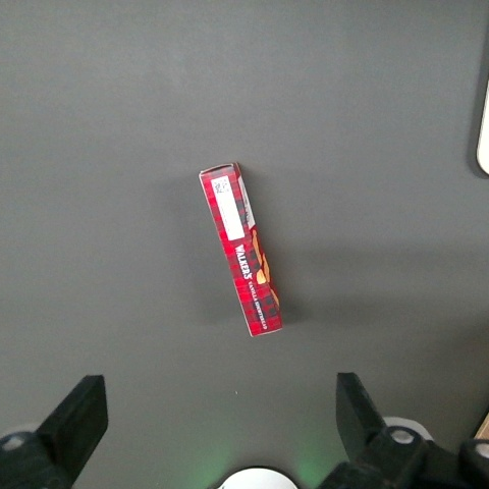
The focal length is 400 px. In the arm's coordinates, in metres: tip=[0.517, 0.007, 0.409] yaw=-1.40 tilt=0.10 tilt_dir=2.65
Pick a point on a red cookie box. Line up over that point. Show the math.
Red cookie box: at (245, 250)
Where the gripper would land: (251, 229)
Offset right in the picture ≈ -0.008 m
Offset up in the picture ≈ -0.023 m
Picture right, in the arm's axes = (cos(yaw), sin(yaw)) = (cos(-1.40), sin(-1.40)) = (0.170, -0.985)
Picture up, in the arm's axes = (-sin(yaw), cos(yaw)) = (0.985, 0.170)
Move = offset right * picture right + offset up * picture up = -0.008 * (0.170, -0.985) + (-0.023) * (0.985, 0.170) = (-0.024, 0.004) m
Target = tip + move = (0.517, 0.007) + (-0.024, 0.004) = (0.493, 0.011) m
Distance to move = sqrt((-0.024)^2 + 0.004^2) = 0.024 m
Lined up before the move (within 0.02 m)? 0.024 >= 0.02, so no
